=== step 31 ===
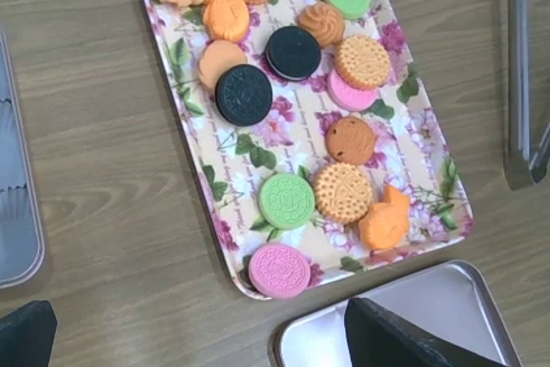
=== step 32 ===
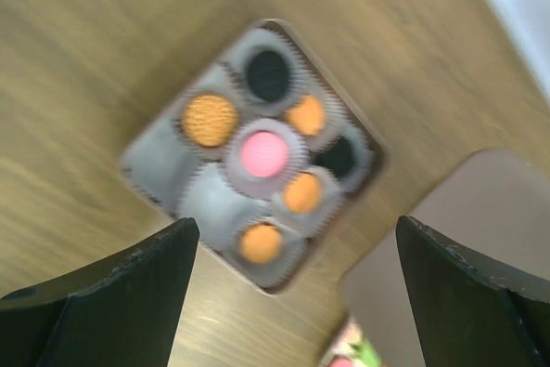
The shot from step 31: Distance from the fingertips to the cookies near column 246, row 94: 0.28 meters.
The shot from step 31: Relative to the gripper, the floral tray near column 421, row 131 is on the right.
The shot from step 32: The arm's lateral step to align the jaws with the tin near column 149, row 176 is 0.13 meters left.
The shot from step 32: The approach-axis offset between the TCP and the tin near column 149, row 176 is 0.13 meters.
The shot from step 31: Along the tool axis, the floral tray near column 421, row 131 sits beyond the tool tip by 0.27 meters.
